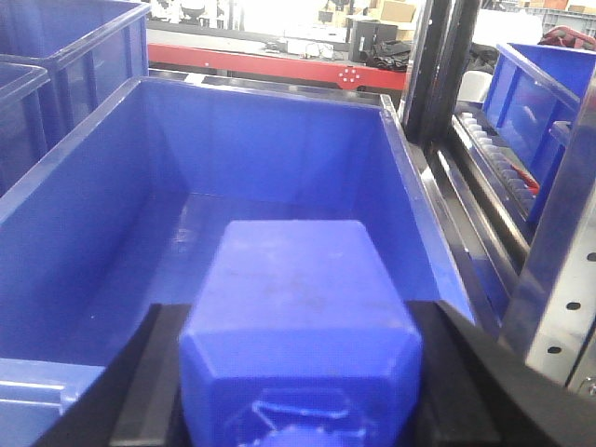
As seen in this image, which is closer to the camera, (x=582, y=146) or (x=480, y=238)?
(x=582, y=146)

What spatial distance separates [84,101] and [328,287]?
30.54 inches

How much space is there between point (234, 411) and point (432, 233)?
13.89 inches

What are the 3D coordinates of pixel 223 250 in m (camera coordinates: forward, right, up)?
(0.100, -0.016, -0.009)

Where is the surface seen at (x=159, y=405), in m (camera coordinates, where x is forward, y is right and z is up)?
(0.074, -0.022, -0.031)

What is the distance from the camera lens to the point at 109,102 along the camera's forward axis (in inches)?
21.51

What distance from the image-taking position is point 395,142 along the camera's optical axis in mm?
551

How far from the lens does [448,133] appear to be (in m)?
0.99

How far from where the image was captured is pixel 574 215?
1.186 feet

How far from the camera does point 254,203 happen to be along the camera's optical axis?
0.70 m

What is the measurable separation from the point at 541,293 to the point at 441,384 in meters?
0.38

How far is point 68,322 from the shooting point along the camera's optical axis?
0.46 metres

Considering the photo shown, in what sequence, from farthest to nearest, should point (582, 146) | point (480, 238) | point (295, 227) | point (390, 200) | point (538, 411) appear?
point (480, 238) > point (390, 200) > point (582, 146) > point (295, 227) > point (538, 411)

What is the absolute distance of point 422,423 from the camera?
7.3cm

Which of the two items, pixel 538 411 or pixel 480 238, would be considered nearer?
pixel 538 411

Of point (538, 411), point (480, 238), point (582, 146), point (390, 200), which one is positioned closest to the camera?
point (538, 411)

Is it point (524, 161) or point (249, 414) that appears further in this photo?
point (524, 161)

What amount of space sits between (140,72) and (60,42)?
22.8 centimetres

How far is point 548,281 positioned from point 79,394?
0.36m

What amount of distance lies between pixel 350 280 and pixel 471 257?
661 millimetres

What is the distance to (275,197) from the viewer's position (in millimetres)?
708

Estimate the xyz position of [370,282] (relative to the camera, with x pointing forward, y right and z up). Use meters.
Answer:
(0.087, 0.014, -0.014)

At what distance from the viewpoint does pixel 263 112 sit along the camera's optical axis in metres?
0.64
